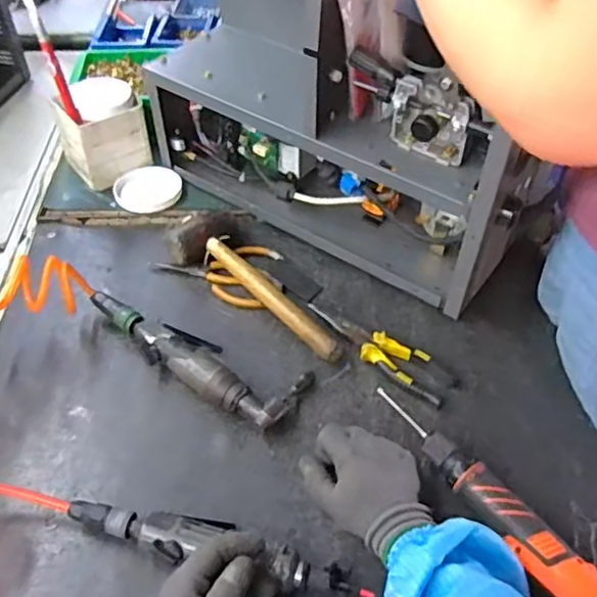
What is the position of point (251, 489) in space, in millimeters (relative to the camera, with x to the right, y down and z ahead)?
(-48, 197, 622)

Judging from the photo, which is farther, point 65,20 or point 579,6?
point 65,20

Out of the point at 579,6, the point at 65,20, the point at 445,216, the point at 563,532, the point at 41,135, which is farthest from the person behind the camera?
the point at 65,20

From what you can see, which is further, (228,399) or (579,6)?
(228,399)

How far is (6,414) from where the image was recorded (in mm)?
680

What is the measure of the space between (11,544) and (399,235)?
59.7cm

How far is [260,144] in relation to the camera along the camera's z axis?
0.874 meters

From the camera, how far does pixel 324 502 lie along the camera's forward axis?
23.03 inches

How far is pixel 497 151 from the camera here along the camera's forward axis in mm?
586

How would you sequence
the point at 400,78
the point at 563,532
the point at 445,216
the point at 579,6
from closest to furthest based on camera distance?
the point at 579,6, the point at 563,532, the point at 400,78, the point at 445,216

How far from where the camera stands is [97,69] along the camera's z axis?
1079 millimetres

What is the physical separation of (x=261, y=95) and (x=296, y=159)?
0.125m

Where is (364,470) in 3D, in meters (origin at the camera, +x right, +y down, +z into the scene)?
(0.063, 0.165, 0.578)

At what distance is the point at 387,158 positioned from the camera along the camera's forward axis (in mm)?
691

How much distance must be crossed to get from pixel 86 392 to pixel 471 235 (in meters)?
0.471

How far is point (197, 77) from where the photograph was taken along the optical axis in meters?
0.820

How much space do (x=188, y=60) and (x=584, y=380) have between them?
649 mm

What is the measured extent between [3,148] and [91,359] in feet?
1.705

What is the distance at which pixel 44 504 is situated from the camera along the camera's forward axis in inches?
23.91

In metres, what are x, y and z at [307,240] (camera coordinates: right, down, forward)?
(0.013, -0.083, 0.872)

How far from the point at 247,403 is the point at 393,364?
0.178 meters

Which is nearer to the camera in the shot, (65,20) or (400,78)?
(400,78)

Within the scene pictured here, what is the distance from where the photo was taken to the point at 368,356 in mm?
719
